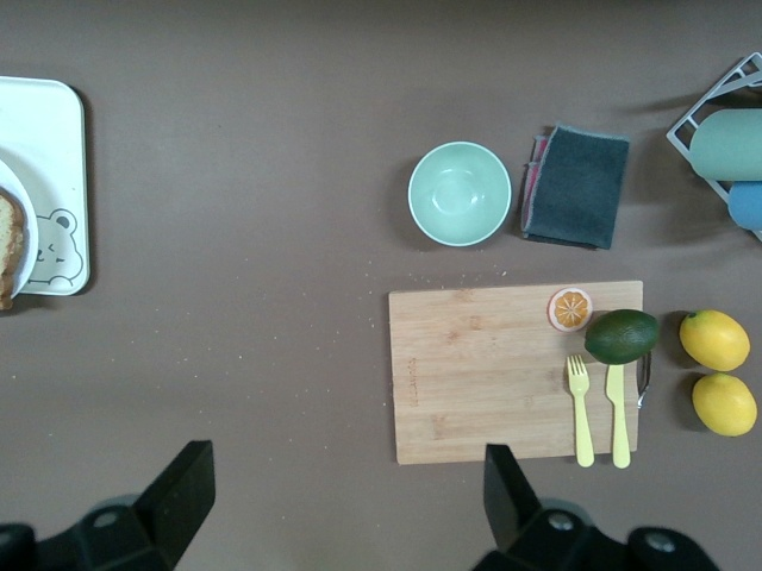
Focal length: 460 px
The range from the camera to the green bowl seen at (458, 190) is 22 in.
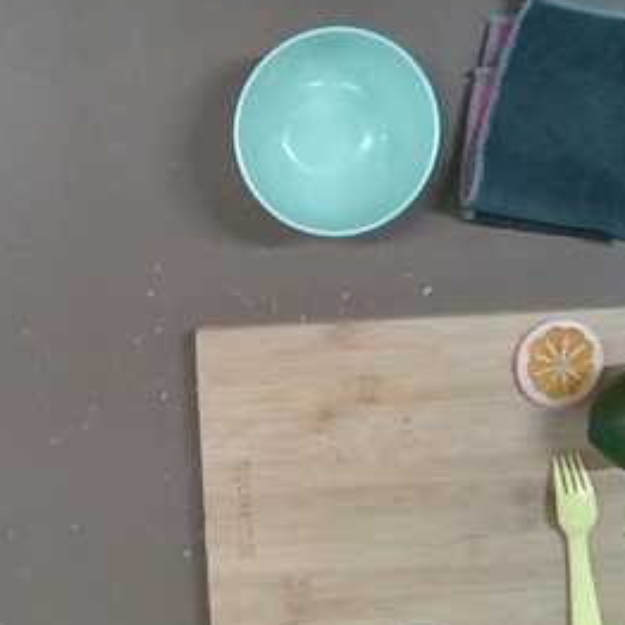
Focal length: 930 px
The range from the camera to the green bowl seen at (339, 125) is 22 in.
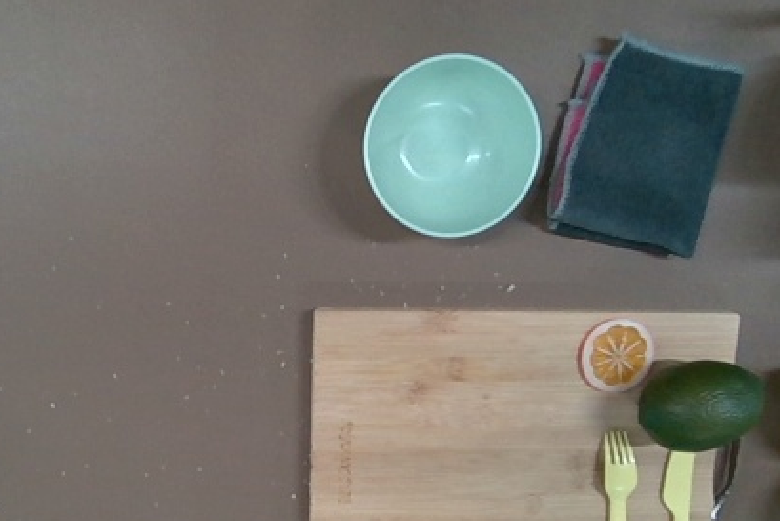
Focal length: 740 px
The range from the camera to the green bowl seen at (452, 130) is 21 in.
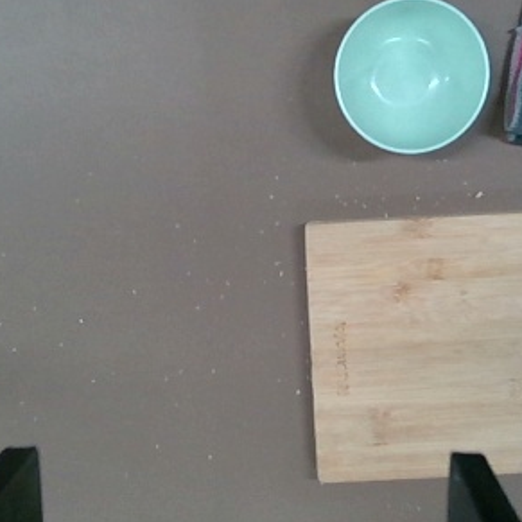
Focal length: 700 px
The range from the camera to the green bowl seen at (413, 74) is 22 in.
